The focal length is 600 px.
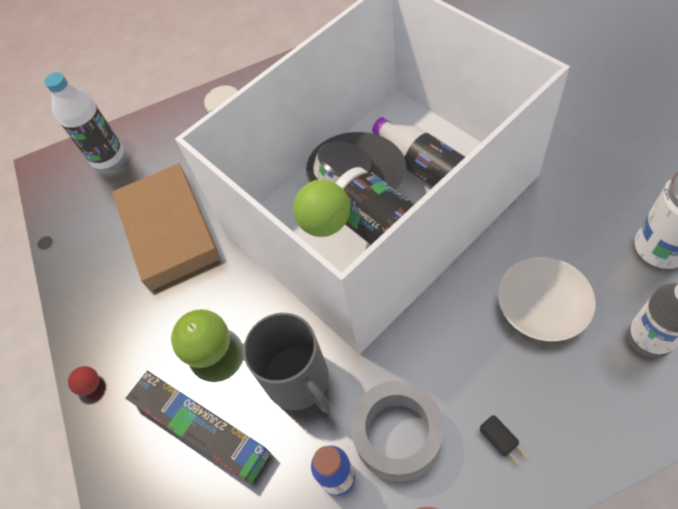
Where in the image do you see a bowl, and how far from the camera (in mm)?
(547, 299), 818 mm

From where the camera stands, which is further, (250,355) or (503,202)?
(503,202)

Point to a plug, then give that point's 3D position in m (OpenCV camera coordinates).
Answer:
(500, 437), at (0.195, 0.220, 0.720)

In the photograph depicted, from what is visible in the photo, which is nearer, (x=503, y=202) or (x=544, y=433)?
(x=544, y=433)

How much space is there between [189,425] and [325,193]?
0.338 metres

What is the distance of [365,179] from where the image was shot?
781 mm

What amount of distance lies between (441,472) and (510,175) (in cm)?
40.4

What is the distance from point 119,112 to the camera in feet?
7.038

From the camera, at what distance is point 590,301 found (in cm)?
79.2

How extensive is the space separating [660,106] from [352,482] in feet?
2.502

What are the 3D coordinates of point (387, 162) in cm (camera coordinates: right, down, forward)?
(7.5, -14.1, 91.5)

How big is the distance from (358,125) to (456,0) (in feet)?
1.181

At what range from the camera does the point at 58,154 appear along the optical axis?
106.6cm

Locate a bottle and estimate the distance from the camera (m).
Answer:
(333, 470), 0.643 m

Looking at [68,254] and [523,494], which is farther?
[68,254]

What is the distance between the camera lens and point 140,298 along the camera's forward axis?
89.8 centimetres

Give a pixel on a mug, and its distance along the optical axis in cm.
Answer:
(284,358), 81.9 cm

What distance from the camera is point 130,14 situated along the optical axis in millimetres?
2420

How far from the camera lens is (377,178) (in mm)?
791

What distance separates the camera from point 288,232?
2.172 ft

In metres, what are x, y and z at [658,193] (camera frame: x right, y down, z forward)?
(0.475, -0.090, 0.885)
